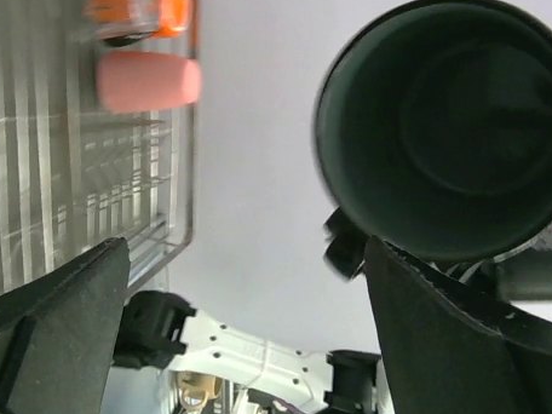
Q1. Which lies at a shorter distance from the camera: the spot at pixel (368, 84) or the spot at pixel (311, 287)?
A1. spot at pixel (368, 84)

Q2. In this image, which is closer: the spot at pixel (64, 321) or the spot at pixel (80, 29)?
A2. spot at pixel (64, 321)

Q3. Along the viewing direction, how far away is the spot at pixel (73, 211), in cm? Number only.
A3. 56.8

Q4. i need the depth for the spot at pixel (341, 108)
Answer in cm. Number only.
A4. 19.9

